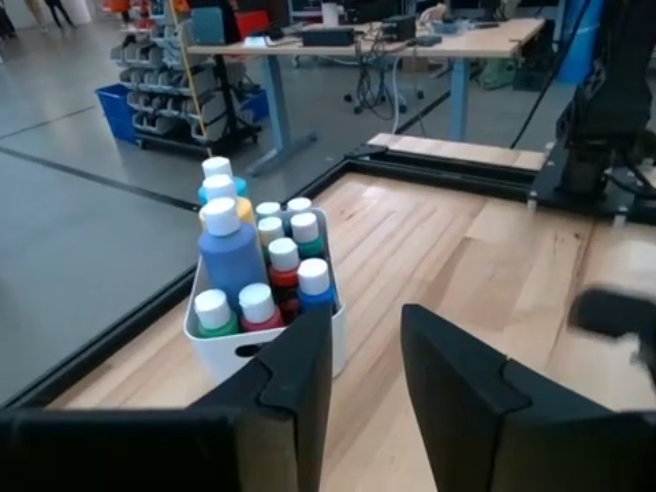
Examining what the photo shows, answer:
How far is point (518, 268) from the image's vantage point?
51.6 centimetres

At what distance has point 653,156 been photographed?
0.66 m

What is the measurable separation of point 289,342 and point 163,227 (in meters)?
2.54

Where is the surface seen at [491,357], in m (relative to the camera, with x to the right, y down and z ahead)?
(0.028, 0.019, 0.075)

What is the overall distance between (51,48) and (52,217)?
14.744 feet

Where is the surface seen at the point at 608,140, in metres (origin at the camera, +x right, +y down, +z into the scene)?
(0.343, -0.129, 0.536)

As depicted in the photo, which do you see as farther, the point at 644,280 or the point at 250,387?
the point at 644,280

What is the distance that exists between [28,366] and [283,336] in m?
1.97

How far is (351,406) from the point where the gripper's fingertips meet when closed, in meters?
0.30

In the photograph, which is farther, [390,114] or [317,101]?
[317,101]

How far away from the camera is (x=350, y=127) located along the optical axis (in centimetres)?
344.7

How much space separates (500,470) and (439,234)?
550 mm

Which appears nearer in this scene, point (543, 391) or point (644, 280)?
point (543, 391)

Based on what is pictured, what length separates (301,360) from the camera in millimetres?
75

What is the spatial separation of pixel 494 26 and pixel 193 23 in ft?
5.32

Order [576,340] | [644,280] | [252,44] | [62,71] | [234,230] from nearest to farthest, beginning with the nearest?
[234,230]
[576,340]
[644,280]
[252,44]
[62,71]

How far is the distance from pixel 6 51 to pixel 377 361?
7804 mm

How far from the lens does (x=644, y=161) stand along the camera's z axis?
2.153ft

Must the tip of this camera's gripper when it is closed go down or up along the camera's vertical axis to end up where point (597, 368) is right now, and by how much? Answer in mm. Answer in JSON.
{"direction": "down", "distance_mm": 89}

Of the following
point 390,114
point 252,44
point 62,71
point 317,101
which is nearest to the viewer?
point 252,44

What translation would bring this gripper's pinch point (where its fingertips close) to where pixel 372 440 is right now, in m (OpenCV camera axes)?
(0.025, 0.137, 0.245)

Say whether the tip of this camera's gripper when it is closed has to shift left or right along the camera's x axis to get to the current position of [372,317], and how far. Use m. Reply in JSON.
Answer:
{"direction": "right", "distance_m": 0.037}

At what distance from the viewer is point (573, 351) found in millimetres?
407

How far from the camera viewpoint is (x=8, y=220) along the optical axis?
2.69 meters

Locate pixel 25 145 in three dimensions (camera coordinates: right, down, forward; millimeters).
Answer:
(-2661, -883, 3867)

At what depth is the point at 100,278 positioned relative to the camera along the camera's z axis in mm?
2101

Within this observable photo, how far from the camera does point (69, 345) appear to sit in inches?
68.05
